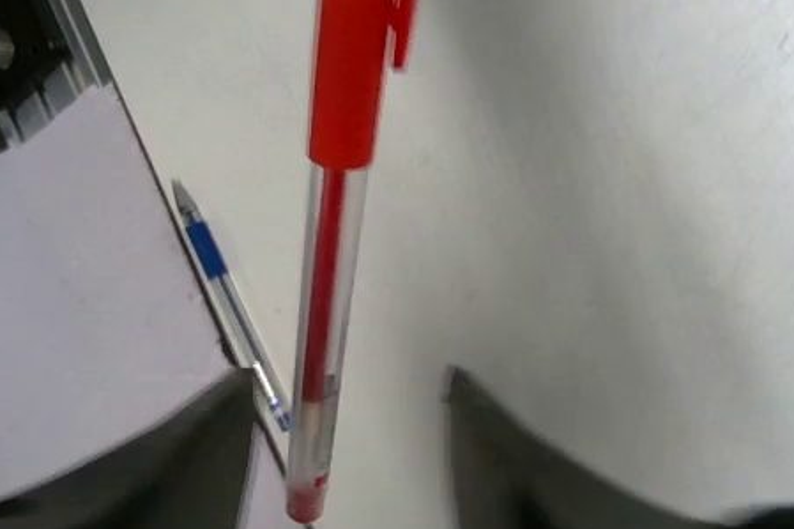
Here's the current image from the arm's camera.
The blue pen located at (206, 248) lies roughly 8.6 inches from the fingertips.
